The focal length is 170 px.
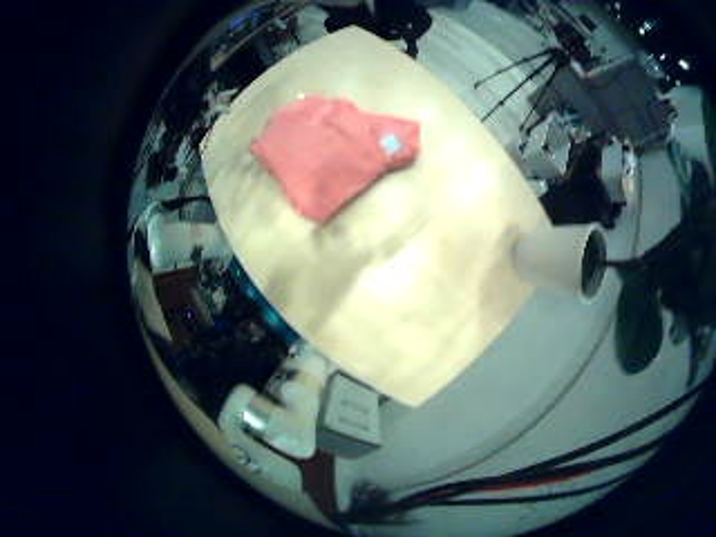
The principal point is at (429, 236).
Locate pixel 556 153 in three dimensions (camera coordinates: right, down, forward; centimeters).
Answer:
(109.5, -72.1, 114.0)

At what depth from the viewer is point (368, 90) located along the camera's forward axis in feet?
1.149

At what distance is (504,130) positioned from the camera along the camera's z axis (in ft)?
4.377

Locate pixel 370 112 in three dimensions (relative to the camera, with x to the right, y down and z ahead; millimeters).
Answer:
(-151, -314, 352)

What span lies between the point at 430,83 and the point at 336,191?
42.4 centimetres

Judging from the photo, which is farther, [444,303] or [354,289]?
[444,303]

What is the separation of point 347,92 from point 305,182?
0.948ft

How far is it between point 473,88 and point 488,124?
0.442 m

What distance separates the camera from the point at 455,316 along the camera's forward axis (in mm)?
419

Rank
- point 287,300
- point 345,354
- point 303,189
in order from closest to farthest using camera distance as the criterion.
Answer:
point 303,189
point 287,300
point 345,354

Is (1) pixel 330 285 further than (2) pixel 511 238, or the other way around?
(2) pixel 511 238

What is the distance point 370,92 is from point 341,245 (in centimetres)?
41.2

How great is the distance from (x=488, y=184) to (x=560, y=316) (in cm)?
66.5

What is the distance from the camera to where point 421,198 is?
39.3 centimetres

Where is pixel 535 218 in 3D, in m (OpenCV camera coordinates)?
(0.344, -0.059, 0.487)

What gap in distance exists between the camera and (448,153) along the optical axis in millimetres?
410

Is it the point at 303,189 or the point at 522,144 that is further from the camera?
the point at 522,144

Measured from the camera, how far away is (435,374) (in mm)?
408

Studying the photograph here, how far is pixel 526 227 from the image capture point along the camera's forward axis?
1.563 ft

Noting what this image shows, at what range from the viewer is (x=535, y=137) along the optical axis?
3.462 ft

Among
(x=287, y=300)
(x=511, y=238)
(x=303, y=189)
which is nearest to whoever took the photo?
(x=303, y=189)

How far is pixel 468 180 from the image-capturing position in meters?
0.425

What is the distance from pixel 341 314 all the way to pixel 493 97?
2.047 meters
